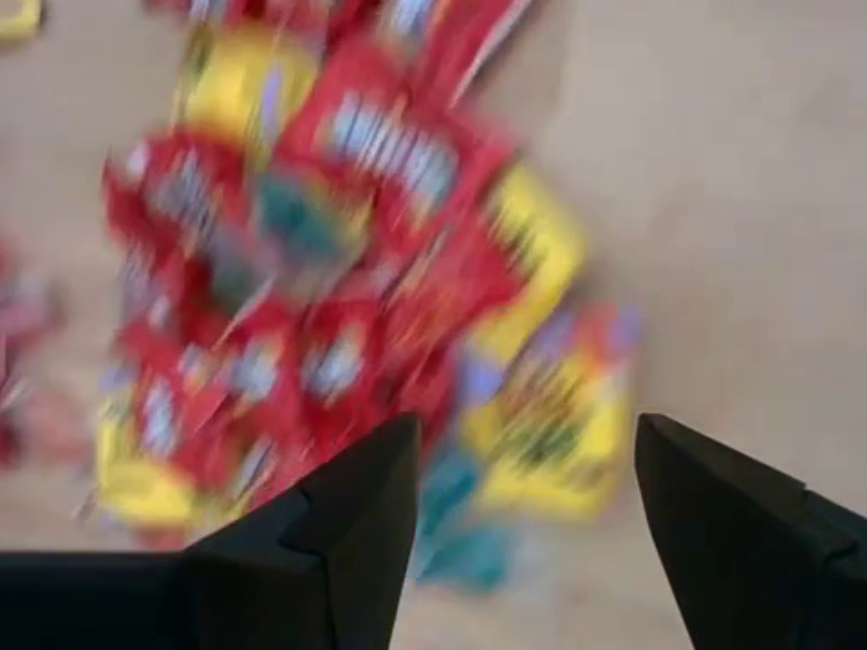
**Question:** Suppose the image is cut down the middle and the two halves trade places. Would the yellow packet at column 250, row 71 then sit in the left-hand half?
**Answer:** no

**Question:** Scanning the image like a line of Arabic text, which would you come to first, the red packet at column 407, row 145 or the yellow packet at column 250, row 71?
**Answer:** the red packet

